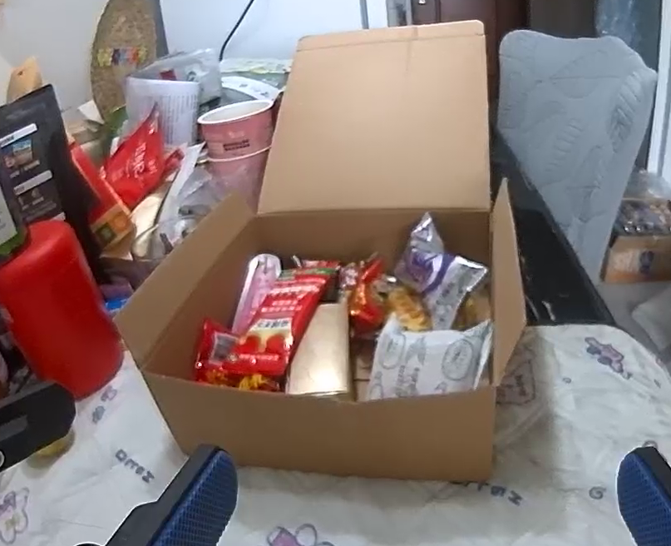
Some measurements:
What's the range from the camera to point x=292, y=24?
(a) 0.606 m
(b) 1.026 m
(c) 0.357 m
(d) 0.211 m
(b) 1.026 m

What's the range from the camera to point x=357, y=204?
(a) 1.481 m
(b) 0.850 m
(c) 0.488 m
(c) 0.488 m

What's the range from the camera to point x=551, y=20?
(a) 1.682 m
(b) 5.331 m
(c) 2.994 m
(c) 2.994 m

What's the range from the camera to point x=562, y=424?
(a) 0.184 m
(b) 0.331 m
(b) 0.331 m

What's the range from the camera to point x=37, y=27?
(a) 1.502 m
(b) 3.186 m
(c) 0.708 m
(c) 0.708 m

